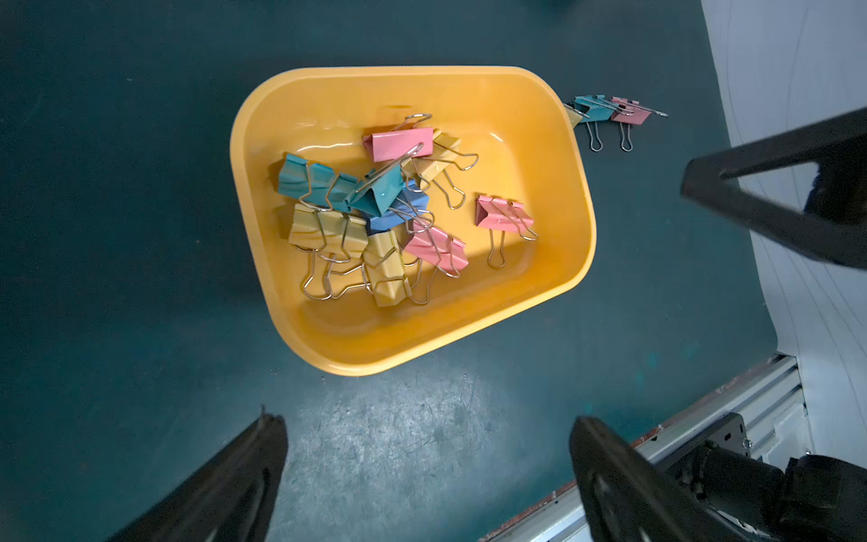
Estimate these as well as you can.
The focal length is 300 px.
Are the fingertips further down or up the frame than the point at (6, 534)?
Up.
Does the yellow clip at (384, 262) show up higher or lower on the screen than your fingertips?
Higher.
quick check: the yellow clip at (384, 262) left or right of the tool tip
Left.
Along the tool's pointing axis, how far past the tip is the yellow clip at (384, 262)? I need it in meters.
0.135 meters.
